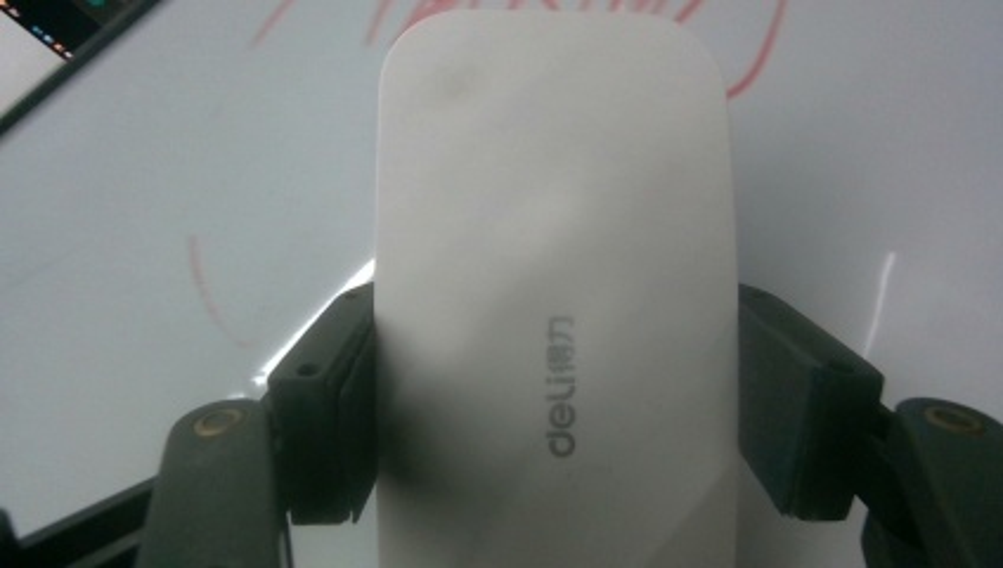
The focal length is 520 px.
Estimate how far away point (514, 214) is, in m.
0.089
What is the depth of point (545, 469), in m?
0.087
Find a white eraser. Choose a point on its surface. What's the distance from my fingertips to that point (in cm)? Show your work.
Where the fingertips would meet: pixel (545, 318), depth ≈ 11.4 cm
White eraser: pixel (557, 294), depth ≈ 8.8 cm
Forward = object depth − fingertip depth = 8.8 − 11.4 = -2.6 cm
Right of the fingertips ≈ 0.0 cm
Down from the fingertips ≈ -0.6 cm
Straight-line distance = √(forward² + right² + down²) = √((-2.6)² + 0.0² + (-0.6)²) = 2.7 cm
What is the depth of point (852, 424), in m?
0.070
